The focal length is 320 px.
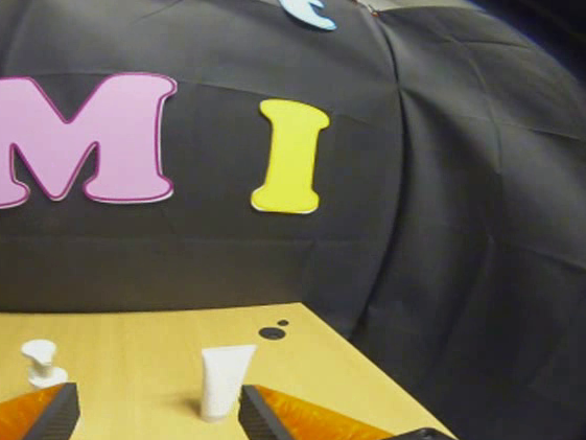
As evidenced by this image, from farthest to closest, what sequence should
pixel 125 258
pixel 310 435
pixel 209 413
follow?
1. pixel 125 258
2. pixel 209 413
3. pixel 310 435

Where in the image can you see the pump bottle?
(226, 380)

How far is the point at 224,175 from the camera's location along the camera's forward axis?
1.971ft

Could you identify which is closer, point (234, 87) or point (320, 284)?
point (234, 87)

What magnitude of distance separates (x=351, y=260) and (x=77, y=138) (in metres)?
0.734

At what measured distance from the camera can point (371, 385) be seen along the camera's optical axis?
50.3 cm

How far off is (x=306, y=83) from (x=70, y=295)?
0.740m

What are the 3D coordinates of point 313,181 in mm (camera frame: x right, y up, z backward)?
(54, 100, -721)

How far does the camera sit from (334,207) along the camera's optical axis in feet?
2.551

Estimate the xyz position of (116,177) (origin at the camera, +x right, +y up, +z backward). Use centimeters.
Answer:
(-29.6, 9.6, -48.8)

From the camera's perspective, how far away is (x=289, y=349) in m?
0.578

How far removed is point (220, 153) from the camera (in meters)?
0.586

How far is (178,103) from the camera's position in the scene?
0.516 m

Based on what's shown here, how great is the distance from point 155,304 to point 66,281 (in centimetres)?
19.8

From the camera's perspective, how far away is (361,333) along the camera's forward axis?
0.978 metres

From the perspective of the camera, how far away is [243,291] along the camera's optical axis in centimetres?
70.8

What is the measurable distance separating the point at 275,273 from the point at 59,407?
67.1 cm

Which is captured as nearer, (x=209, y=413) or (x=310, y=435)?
(x=310, y=435)
